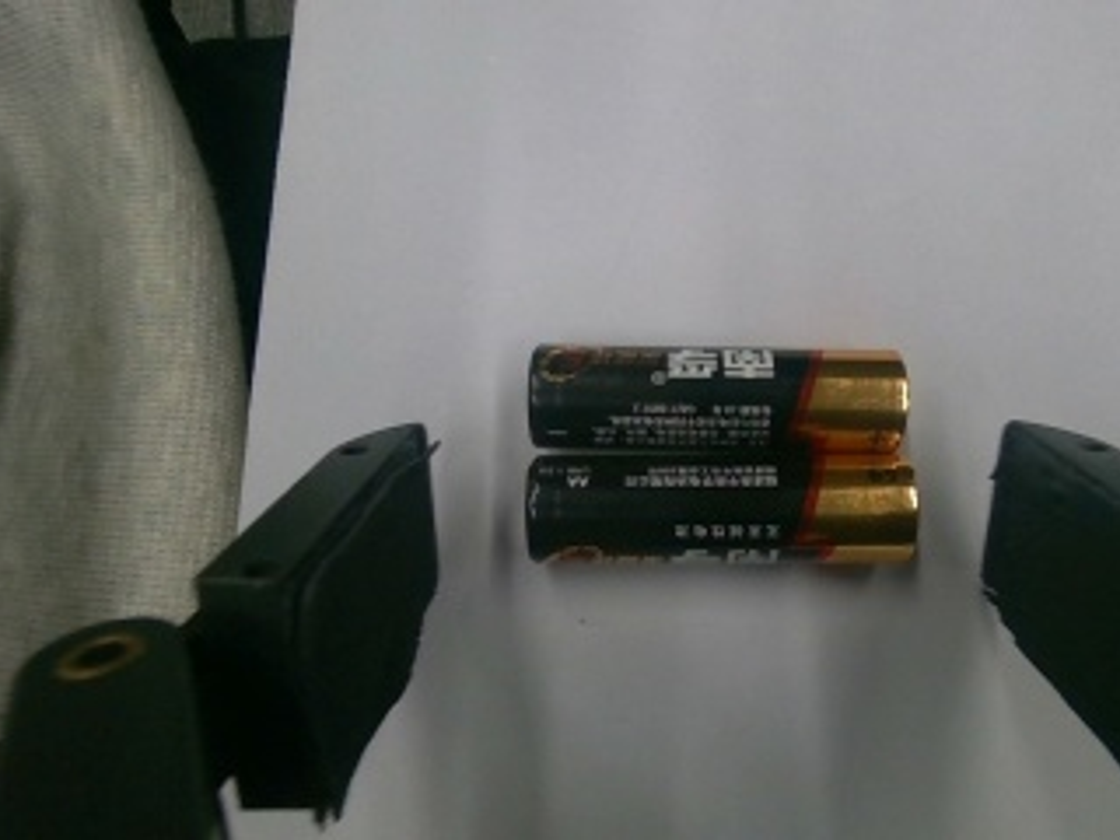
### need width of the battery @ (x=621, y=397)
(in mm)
13 millimeters

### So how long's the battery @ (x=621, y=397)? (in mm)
48 millimeters

